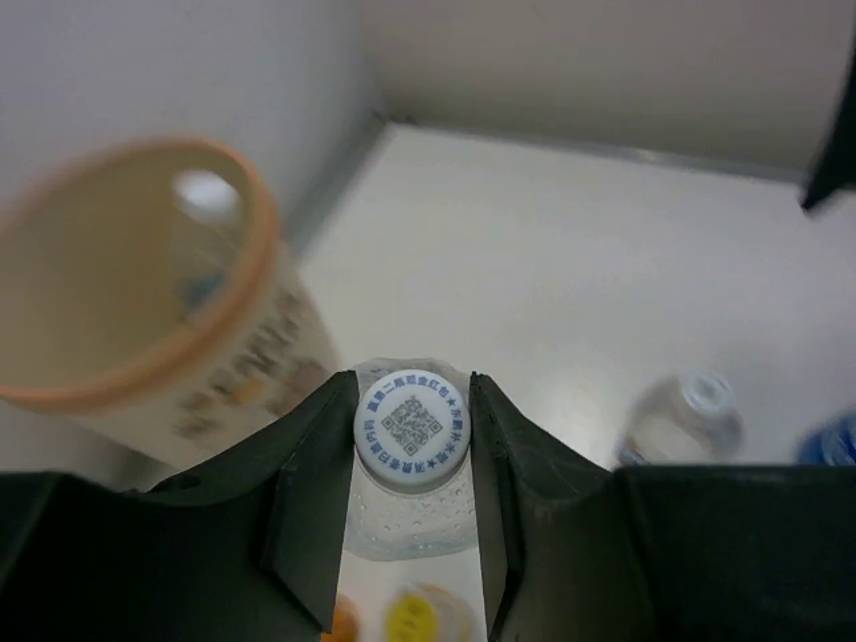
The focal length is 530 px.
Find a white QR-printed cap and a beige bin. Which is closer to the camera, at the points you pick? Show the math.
White QR-printed cap: pixel (411, 421), depth ≈ 12.6 cm
Beige bin: pixel (99, 348), depth ≈ 48.2 cm
Depths: 12.6 < 48.2
Answer: white QR-printed cap
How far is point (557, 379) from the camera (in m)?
0.54
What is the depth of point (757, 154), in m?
0.71
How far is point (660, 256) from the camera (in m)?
0.61
